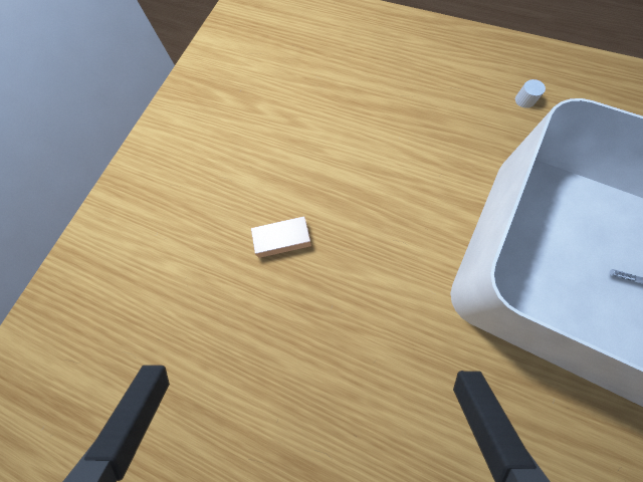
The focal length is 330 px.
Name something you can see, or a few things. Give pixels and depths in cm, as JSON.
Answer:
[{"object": "bin", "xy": [629, 224], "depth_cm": 33.0}, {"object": "cap", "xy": [529, 93], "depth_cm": 36.3}, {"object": "block", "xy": [280, 237], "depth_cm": 32.7}]

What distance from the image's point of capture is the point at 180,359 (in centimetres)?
31.1

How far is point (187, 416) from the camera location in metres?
0.295

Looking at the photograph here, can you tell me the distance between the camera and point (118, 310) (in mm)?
328

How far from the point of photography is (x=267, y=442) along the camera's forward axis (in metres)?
0.286

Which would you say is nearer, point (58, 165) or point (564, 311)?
point (564, 311)

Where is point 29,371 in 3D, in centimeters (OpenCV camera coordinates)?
(-28.9, 12.8, 31.3)

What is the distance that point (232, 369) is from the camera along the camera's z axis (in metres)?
0.306

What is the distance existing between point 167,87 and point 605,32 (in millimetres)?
1726

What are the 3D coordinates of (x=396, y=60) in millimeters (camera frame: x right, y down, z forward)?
(92, -225, 411)

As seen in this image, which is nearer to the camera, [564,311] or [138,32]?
[564,311]

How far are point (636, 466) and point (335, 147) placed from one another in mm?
389

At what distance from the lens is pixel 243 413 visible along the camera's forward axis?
0.294 m

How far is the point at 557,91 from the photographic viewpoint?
385 millimetres

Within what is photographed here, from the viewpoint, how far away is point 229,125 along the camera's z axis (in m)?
0.393

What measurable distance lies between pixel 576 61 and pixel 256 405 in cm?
52.1

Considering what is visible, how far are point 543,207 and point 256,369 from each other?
0.327 m
